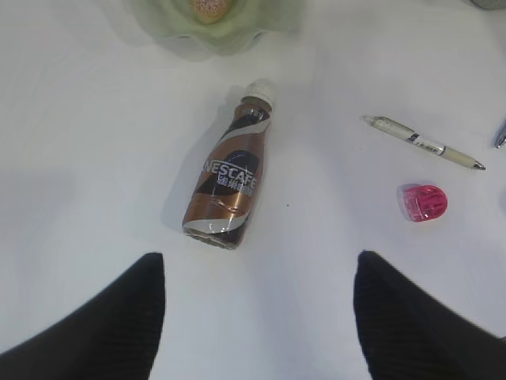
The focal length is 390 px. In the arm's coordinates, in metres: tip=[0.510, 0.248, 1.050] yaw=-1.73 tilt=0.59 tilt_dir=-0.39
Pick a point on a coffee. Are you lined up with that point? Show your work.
Coffee: at (232, 174)
Spot straight below the gripper: (214, 264)
Offset right in the picture ≈ 0.010 m
Offset up in the picture ≈ 0.080 m
Picture right, in the arm's axes = (cos(yaw), sin(yaw)) = (cos(-1.73), sin(-1.73)) = (-0.159, -0.987)
Picture up, in the arm's axes = (-sin(yaw), cos(yaw)) = (0.987, -0.159)
Move = offset right × picture right + offset up × picture up = 0.010 × (-0.159, -0.987) + 0.080 × (0.987, -0.159) = (0.077, -0.023) m
Target = tip + move = (0.510, 0.248) + (0.077, -0.023) = (0.587, 0.225) m
Distance to move = √(0.077² + (-0.023)²) = 0.080 m
Lined up (within 0.02 m)? 0.080 ≥ 0.02, so no
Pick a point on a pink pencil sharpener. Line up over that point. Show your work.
Pink pencil sharpener: at (424, 202)
Spot straight below the gripper: (214, 264)
Offset right in the picture ≈ 0.221 m
Offset up in the picture ≈ 0.067 m
Picture right, in the arm's axes = (cos(yaw), sin(yaw)) = (cos(-1.73), sin(-1.73)) = (-0.159, -0.987)
Picture up, in the arm's axes = (-sin(yaw), cos(yaw)) = (0.987, -0.159)
Move = offset right × picture right + offset up × picture up = 0.221 × (-0.159, -0.987) + 0.067 × (0.987, -0.159) = (0.031, -0.229) m
Target = tip + move = (0.510, 0.248) + (0.031, -0.229) = (0.541, 0.019) m
Distance to move = √(0.031² + (-0.229)²) = 0.231 m
Already lined up (within 0.02 m)? 0.231 ≥ 0.02, so no
